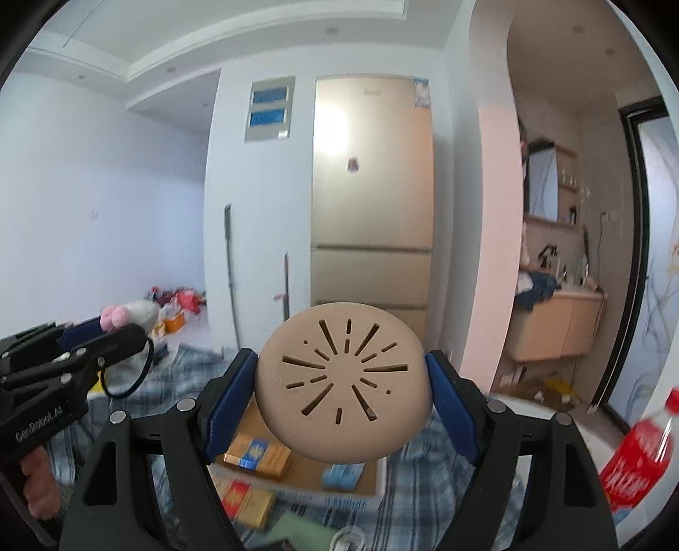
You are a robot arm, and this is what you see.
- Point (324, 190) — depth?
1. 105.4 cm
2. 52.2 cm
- 1
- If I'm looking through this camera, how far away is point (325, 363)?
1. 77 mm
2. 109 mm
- 2
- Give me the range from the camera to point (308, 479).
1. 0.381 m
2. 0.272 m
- 2
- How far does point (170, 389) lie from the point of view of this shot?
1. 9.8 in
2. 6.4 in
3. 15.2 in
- 3
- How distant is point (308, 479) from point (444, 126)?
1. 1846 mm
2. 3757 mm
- 1
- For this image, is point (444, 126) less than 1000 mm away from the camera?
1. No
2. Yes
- 1
